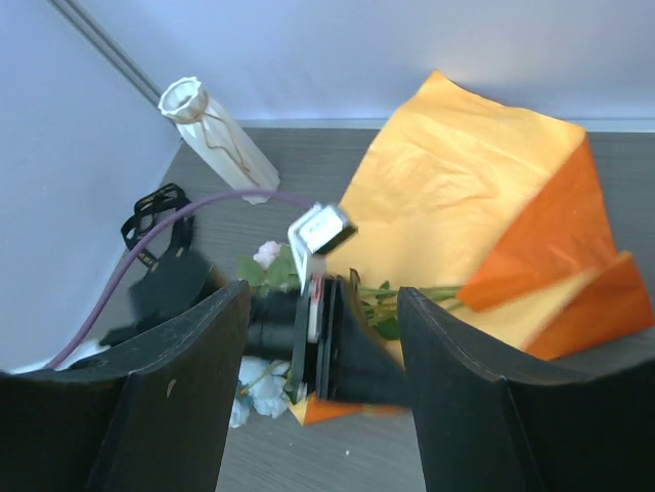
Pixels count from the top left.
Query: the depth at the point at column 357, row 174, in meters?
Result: 0.622 meters.
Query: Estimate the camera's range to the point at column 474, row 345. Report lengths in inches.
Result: 3.5 inches.
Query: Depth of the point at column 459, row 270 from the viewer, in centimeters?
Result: 54.9 centimeters.
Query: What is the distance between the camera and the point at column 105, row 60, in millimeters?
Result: 809 millimeters.
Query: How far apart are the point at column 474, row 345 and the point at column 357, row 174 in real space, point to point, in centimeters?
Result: 55.0 centimeters.
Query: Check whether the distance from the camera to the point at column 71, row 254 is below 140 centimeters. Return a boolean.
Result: True
